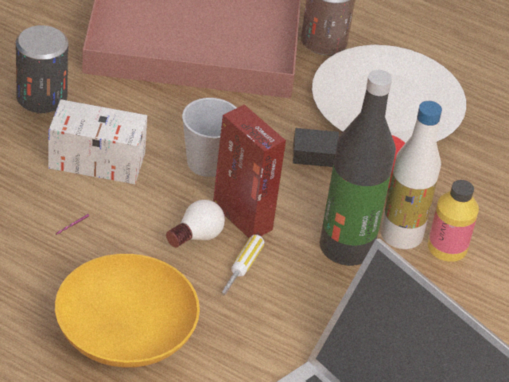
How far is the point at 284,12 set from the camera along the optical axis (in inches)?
99.07

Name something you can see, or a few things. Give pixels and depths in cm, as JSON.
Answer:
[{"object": "plate", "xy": [406, 93], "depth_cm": 240.1}, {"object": "bottle", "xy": [413, 181], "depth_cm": 208.3}]

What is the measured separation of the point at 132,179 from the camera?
2.205 metres

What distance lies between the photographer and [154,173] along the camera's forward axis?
7.316 feet

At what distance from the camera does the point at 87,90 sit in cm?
234.3

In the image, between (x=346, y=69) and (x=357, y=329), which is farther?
(x=346, y=69)

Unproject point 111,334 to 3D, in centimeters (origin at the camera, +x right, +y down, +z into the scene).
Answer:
(-18.1, 18.2, 200.8)

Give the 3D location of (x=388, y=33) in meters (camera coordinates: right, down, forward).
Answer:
(0.212, -0.248, 2.508)

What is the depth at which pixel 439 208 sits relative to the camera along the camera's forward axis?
6.955ft

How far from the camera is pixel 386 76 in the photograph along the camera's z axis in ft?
6.426

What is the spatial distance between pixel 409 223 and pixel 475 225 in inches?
5.08

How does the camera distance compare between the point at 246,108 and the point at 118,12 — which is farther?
the point at 118,12

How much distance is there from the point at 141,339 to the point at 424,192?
0.422 metres

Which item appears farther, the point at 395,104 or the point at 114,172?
the point at 395,104

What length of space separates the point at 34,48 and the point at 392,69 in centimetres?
56.0

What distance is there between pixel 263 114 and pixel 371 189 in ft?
1.149

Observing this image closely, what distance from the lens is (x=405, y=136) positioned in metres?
2.321

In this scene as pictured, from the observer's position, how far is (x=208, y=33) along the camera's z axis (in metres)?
2.461
